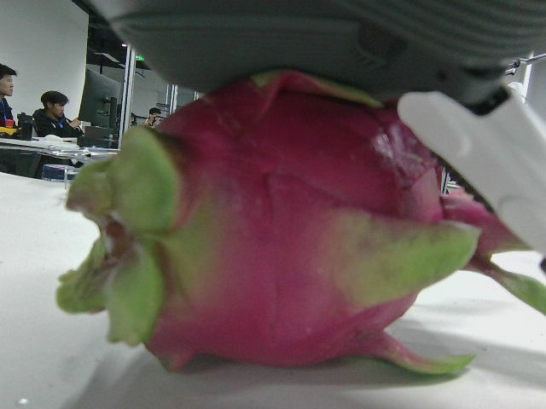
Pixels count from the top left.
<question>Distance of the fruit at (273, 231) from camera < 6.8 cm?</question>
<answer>no</answer>
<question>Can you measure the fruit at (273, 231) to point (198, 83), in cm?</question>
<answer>4.0 cm</answer>
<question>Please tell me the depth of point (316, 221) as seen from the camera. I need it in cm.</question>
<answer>9.8 cm</answer>
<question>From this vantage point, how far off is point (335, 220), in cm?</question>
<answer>9.8 cm</answer>
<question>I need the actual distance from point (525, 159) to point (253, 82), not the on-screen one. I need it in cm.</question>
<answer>6.0 cm</answer>
